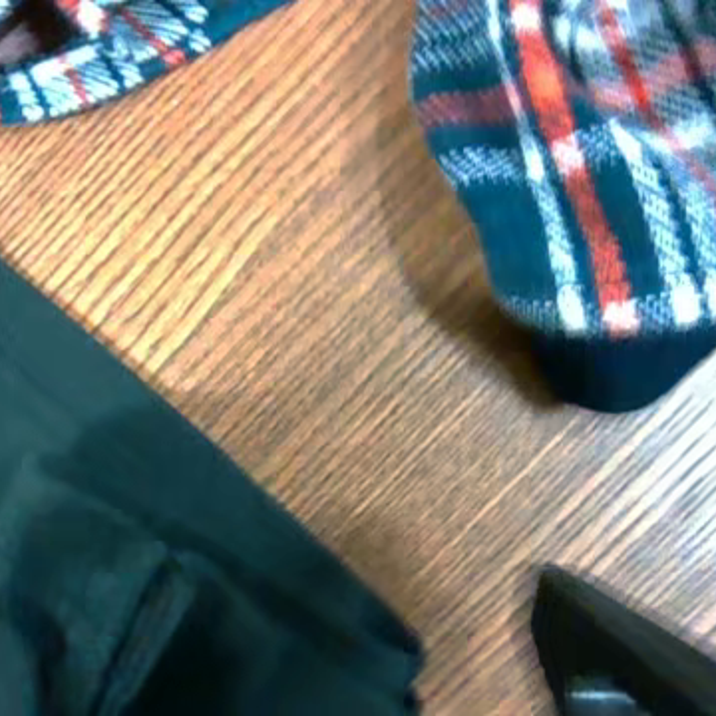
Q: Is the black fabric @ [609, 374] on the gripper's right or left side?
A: Right
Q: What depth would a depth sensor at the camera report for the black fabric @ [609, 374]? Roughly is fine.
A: 11 cm
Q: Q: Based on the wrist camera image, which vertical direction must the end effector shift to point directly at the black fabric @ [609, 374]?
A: Up
